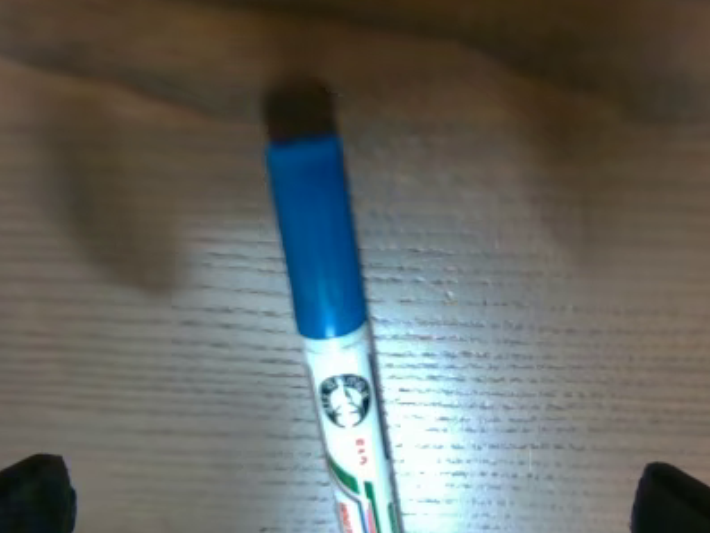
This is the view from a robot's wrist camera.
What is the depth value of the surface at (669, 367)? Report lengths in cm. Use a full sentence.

From the viewpoint of this photo, the surface at (669, 367) is 13.8 cm away.

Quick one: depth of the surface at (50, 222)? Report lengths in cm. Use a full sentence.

The surface at (50, 222) is at a depth of 12.2 cm.

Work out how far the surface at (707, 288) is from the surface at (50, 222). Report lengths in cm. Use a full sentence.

As the crow flies, the surface at (707, 288) to the surface at (50, 222) is 14.5 cm.

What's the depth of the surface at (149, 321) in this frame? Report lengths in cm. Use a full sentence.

The depth of the surface at (149, 321) is 13.1 cm.

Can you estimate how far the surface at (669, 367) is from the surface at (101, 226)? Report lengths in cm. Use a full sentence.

A string stretched from the surface at (101, 226) to the surface at (669, 367) would measure 13.4 cm.

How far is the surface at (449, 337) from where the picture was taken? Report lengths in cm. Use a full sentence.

Seen from the camera, the surface at (449, 337) lies at a depth of 13.4 cm.

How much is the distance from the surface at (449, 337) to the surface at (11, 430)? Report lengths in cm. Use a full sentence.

A straight line from the surface at (449, 337) to the surface at (11, 430) would be 11.1 cm long.

